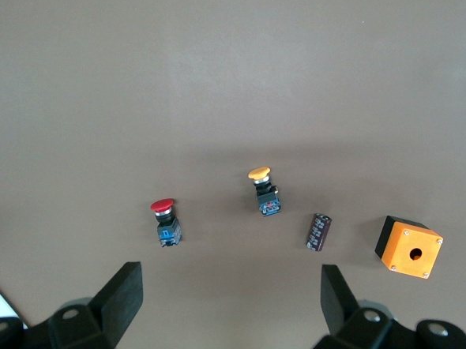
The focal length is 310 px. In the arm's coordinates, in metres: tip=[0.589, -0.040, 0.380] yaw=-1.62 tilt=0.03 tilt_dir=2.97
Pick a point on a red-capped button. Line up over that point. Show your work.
Red-capped button: pixel (160, 206)
Going straight down, the gripper lands at: (247, 162)
Gap right in the image ≈ -0.151 m
Gap up in the image ≈ -0.070 m
Image right, in the arm's axes = (cos(yaw), sin(yaw)) = (cos(-1.62), sin(-1.62)) = (-0.049, -0.999)
Image up, in the arm's axes = (-sin(yaw), cos(yaw)) = (0.999, -0.049)
Move = gap right × image right + gap up × image up = -0.151 × (-0.049, -0.999) + (-0.070) × (0.999, -0.049) = (-0.063, 0.154) m
Goal = tip + move = (0.589, -0.040) + (-0.063, 0.154) = (0.526, 0.114) m
Length of the move = √((-0.063)² + 0.154²) = 0.166 m
Lined up to begin with (within 0.02 m)? 0.166 ≥ 0.02, so no
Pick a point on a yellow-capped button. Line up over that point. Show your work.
Yellow-capped button: pixel (261, 173)
Going straight down, the gripper lands at: (247, 162)
Gap right in the image ≈ 0.023 m
Gap up in the image ≈ -0.014 m
Image right, in the arm's axes = (cos(yaw), sin(yaw)) = (cos(-1.62), sin(-1.62)) = (-0.049, -0.999)
Image up, in the arm's axes = (-sin(yaw), cos(yaw)) = (0.999, -0.049)
Move = gap right × image right + gap up × image up = 0.023 × (-0.049, -0.999) + (-0.014) × (0.999, -0.049) = (-0.015, -0.022) m
Goal = tip + move = (0.589, -0.040) + (-0.015, -0.022) = (0.574, -0.062) m
Length of the move = √((-0.015)² + (-0.022)²) = 0.027 m
Lined up to begin with (within 0.02 m)? 0.027 ≥ 0.02, so no
